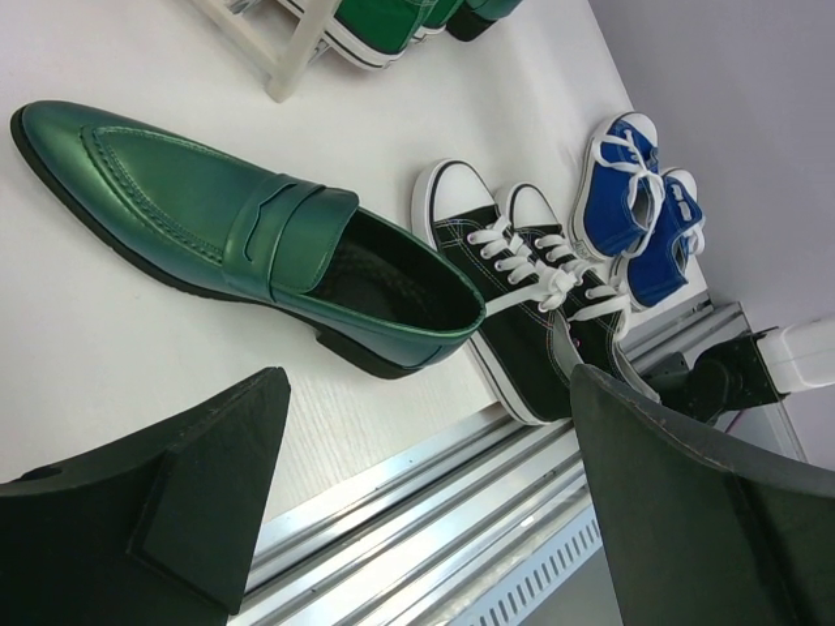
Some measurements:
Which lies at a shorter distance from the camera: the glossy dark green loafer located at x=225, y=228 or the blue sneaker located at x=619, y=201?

The glossy dark green loafer, I think.

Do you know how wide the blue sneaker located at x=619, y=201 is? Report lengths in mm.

My estimate is 90 millimeters.

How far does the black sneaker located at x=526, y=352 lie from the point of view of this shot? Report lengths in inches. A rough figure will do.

It's 17 inches away.

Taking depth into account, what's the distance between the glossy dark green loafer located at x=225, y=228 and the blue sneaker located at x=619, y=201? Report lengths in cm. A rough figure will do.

~42 centimeters

